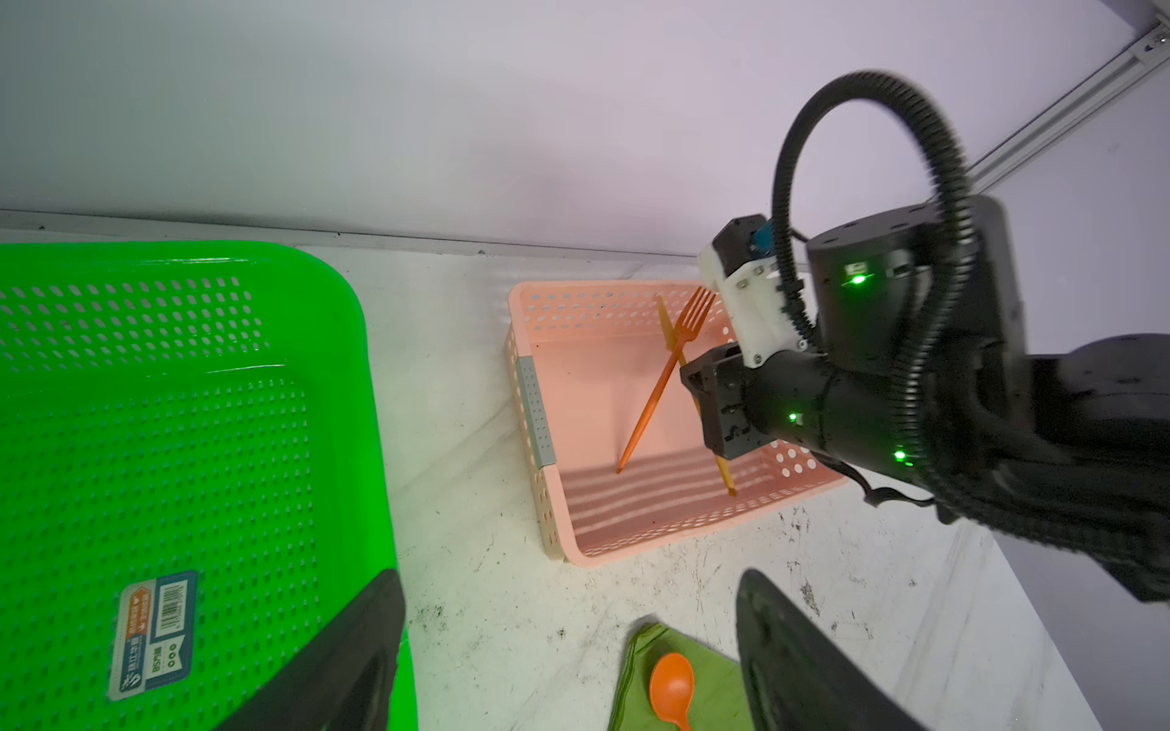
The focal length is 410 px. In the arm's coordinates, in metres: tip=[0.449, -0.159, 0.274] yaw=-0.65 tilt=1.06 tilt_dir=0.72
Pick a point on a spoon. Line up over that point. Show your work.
Spoon: at (672, 687)
Going straight down, the gripper lands at: (453, 626)
Error right in the picture ≈ 0.167 m
Error up in the picture ≈ -0.038 m
Picture right, in the arm's axes = (cos(yaw), sin(yaw)) = (cos(-0.65), sin(-0.65)) = (0.796, -0.605)
Picture up, in the arm's axes = (-sin(yaw), cos(yaw)) = (0.605, 0.796)
Move = error right × picture right + error up × picture up = 0.167 × (0.796, -0.605) + (-0.038) × (0.605, 0.796) = (0.110, -0.131) m
New position = tip + move = (0.449, -0.159) + (0.110, -0.131) = (0.559, -0.290) m
Length of the move = √(0.110² + (-0.131)²) = 0.171 m
Lined up before moving (within 0.02 m)? 0.171 ≥ 0.02, so no
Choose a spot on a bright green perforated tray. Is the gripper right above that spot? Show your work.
Bright green perforated tray: at (189, 412)
Going straight down, the gripper lands at: (453, 626)
Error right in the picture ≈ -0.201 m
Error up in the picture ≈ 0.122 m
Picture right, in the arm's axes = (cos(yaw), sin(yaw)) = (cos(-0.65), sin(-0.65)) = (0.796, -0.605)
Picture up, in the arm's axes = (-sin(yaw), cos(yaw)) = (0.605, 0.796)
Move = error right × picture right + error up × picture up = -0.201 × (0.796, -0.605) + 0.122 × (0.605, 0.796) = (-0.086, 0.219) m
New position = tip + move = (0.449, -0.159) + (-0.086, 0.219) = (0.363, 0.060) m
Length of the move = √((-0.086)² + 0.219²) = 0.235 m
Lined up (within 0.02 m)? 0.235 ≥ 0.02, so no
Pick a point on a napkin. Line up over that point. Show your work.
Napkin: at (712, 680)
Going straight down, the gripper lands at: (453, 626)
Error right in the picture ≈ 0.211 m
Error up in the picture ≈ -0.035 m
Picture right, in the arm's axes = (cos(yaw), sin(yaw)) = (cos(-0.65), sin(-0.65)) = (0.796, -0.605)
Picture up, in the arm's axes = (-sin(yaw), cos(yaw)) = (0.605, 0.796)
Move = error right × picture right + error up × picture up = 0.211 × (0.796, -0.605) + (-0.035) × (0.605, 0.796) = (0.147, -0.156) m
New position = tip + move = (0.449, -0.159) + (0.147, -0.156) = (0.596, -0.315) m
Length of the move = √(0.147² + (-0.156)²) = 0.214 m
Lined up before moving (within 0.02 m)? 0.214 ≥ 0.02, so no
